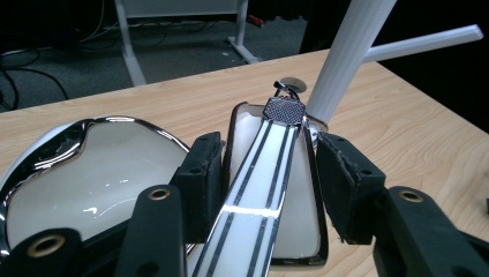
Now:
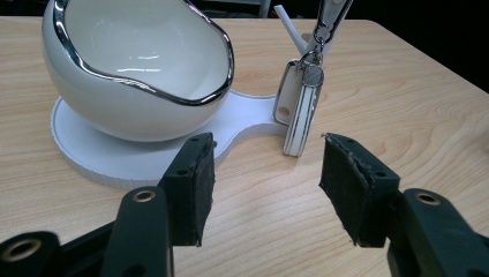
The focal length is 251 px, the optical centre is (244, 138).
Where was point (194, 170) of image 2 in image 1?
on the gripper
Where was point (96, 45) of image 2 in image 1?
[56, 188]
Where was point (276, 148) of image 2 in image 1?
hidden
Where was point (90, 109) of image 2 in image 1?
out of view
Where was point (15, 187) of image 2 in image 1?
out of view
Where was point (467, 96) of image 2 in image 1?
[451, 131]
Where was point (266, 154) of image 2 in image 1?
hidden
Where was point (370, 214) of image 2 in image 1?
on the gripper
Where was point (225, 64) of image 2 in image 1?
hidden
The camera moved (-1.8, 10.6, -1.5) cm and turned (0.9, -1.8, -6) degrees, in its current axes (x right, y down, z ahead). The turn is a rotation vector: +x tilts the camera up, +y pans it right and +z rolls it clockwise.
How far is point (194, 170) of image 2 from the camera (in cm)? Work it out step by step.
In image 1: it moves with the camera, so can't triangulate
Depth by eye ≈ 7.6 cm
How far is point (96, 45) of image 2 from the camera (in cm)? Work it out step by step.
In image 1: (56, 188)
Lens distortion: small
With the camera's turn undone = (56, 188) rotated by (-0.9, 1.8, 6) degrees = (63, 172)
Shift in y = 172 - 45 = 127 px
Pixels from centre = 172 - 138 = 34 px
Depth = (focal length * move down - pixels from centre * move ahead) / shift = (251 * 10.6 - 34 * (-1.5)) / 127 = (2660.6 - (-51)) / 127 = 2711.6 / 127 = 21.4 cm
